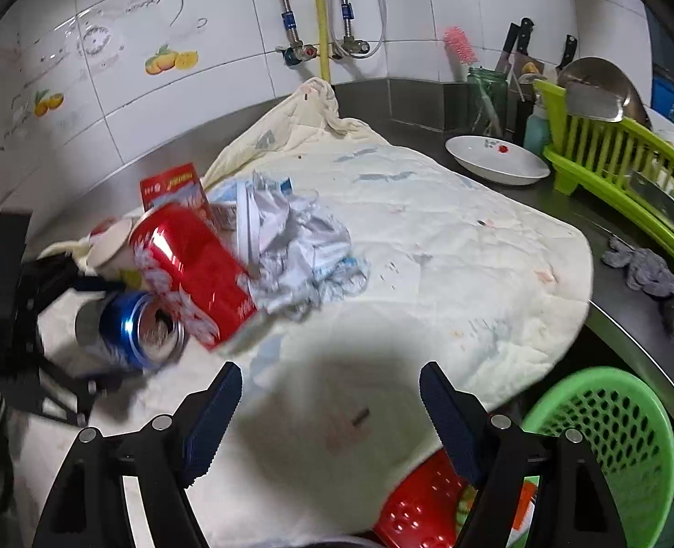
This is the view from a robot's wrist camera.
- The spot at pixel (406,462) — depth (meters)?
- 0.143 meters.
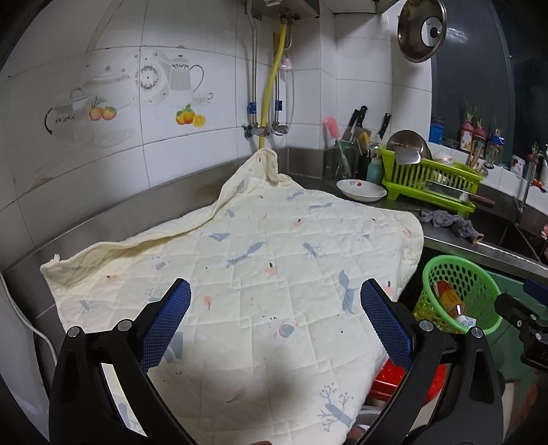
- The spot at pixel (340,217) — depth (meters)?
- 0.538 meters.
